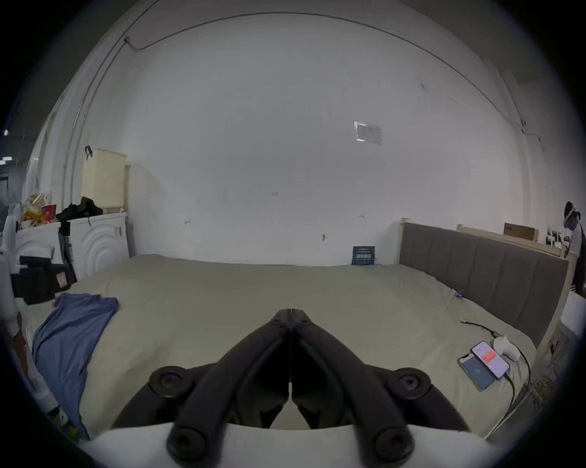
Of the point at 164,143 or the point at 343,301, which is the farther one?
the point at 164,143

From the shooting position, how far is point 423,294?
1.964ft

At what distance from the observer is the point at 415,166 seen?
110.3 cm

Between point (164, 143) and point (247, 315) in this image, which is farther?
point (164, 143)

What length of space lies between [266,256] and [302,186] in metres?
0.53

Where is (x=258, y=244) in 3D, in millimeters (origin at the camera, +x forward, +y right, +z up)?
(1147, -234, -69)

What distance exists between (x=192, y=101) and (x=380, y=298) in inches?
72.18

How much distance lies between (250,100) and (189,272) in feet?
4.08

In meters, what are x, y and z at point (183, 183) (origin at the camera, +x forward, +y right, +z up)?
(1.071, -0.801, 0.375)

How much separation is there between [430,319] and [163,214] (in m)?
1.68

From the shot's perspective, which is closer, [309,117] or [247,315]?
[247,315]

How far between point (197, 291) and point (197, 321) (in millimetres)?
228

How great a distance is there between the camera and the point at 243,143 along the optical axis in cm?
105.2

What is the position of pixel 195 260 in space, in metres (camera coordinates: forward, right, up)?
(1.127, -0.711, -0.188)

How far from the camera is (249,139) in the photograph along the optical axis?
104.9cm

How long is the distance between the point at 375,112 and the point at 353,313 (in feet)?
4.56

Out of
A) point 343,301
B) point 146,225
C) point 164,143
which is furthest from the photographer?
point 146,225

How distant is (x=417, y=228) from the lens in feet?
3.06

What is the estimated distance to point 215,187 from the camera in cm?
108.7

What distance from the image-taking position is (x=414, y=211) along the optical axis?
114.6cm

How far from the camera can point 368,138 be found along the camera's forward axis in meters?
1.07

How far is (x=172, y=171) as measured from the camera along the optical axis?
1054mm

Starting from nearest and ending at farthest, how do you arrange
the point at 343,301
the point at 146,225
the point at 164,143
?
the point at 343,301 < the point at 164,143 < the point at 146,225
